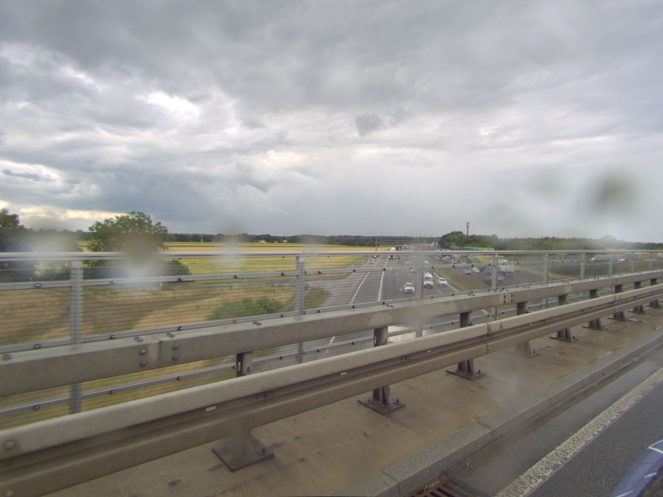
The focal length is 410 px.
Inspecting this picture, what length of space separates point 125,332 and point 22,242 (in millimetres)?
47788

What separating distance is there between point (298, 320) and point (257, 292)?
96.4ft

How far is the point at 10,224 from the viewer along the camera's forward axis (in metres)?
73.4

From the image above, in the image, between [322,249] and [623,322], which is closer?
[322,249]

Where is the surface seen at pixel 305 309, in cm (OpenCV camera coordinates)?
(-329, 738, 5156)

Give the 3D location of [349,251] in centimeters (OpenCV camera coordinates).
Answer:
(21, 3, 462)

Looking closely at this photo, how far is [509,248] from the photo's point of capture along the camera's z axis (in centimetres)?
694

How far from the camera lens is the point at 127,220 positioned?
7776 cm

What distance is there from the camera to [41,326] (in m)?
43.9

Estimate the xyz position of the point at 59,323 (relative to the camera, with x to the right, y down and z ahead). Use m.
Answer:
(-29.86, 7.92, 45.30)

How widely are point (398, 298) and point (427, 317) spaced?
43.1 m

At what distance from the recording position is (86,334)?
39.3 metres

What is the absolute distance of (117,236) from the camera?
7681cm

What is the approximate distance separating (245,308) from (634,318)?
39.4 m

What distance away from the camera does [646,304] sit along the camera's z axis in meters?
8.66

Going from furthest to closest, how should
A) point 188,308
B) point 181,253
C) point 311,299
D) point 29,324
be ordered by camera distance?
point 311,299
point 188,308
point 29,324
point 181,253

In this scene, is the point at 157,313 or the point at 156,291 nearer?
the point at 157,313

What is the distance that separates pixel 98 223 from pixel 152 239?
1081 cm

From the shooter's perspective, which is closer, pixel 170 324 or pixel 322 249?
pixel 322 249

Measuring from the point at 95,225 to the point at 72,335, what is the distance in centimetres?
4663

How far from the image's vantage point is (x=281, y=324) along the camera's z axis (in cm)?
4081

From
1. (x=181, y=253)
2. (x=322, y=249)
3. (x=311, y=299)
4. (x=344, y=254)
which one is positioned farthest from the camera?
(x=311, y=299)

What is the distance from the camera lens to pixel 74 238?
78.4 m
